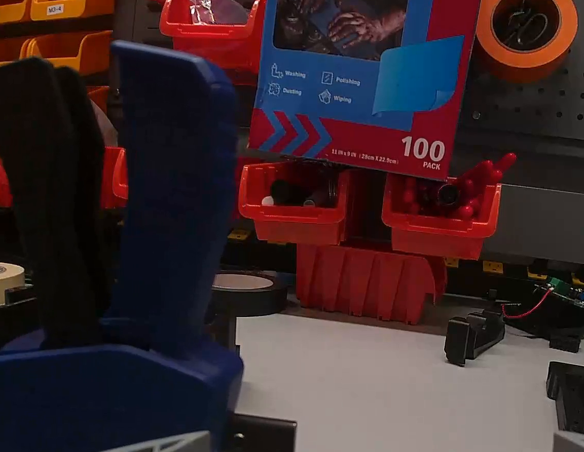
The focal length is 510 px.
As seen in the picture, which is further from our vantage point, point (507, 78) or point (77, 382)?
point (507, 78)

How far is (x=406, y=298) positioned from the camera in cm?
50.4

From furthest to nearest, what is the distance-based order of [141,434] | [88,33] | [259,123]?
[88,33]
[259,123]
[141,434]

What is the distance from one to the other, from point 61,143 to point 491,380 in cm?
33.1

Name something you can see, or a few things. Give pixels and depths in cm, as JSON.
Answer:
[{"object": "trigger handle", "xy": [133, 254], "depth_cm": 13.2}]

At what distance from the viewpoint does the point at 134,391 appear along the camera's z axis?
128 mm

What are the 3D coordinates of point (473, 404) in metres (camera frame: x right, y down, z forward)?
(0.119, 0.117, 0.308)

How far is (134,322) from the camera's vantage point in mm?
134

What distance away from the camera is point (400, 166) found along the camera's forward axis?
0.435 m

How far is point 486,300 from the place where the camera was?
0.616 metres

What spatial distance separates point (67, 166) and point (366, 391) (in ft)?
0.835

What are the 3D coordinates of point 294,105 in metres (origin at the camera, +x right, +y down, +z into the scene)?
(0.001, -0.106, 0.454)

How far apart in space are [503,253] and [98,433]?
0.536 metres

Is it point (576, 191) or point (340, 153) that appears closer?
point (340, 153)

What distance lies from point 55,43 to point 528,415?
0.746 m

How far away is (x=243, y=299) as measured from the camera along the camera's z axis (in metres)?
0.501

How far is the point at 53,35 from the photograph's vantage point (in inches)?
28.52

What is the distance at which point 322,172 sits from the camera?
528mm
